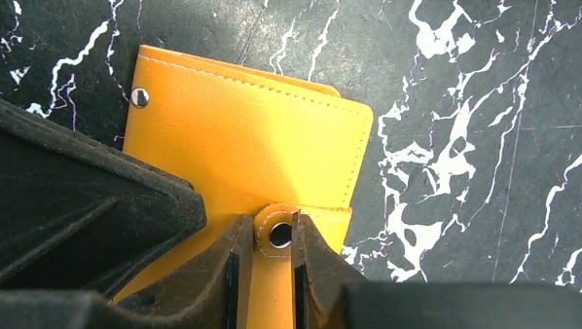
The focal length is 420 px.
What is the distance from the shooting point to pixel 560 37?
6.81 inches

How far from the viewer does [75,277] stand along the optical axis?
0.354 feet

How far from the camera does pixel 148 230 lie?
12.1cm

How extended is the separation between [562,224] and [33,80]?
0.751 ft

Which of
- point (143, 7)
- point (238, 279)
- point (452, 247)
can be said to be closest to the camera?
point (238, 279)

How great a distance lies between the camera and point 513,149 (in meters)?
0.182

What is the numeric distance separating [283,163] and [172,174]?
0.037 meters

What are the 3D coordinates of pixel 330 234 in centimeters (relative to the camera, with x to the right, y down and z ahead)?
(1.4, 2.6, 15.5)

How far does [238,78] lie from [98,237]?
0.064 metres

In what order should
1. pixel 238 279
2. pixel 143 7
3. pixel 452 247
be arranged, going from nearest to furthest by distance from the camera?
pixel 238 279, pixel 143 7, pixel 452 247

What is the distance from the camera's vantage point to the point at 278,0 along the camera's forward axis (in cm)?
14.5

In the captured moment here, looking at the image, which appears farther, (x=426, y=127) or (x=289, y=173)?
(x=426, y=127)

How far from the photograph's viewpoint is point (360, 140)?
0.496 feet

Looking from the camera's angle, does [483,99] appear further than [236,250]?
Yes

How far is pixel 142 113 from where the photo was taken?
0.135 metres

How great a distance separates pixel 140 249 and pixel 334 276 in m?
0.063

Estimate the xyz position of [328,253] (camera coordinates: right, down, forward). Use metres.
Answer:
(0.009, 0.021, 0.101)

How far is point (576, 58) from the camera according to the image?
17.7cm

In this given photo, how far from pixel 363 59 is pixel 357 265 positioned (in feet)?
0.279

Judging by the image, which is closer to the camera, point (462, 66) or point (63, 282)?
point (63, 282)

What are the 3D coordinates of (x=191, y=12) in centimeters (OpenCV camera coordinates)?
(-3.3, -5.0, 14.0)

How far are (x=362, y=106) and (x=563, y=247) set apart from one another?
136 mm

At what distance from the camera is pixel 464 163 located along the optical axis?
178 millimetres
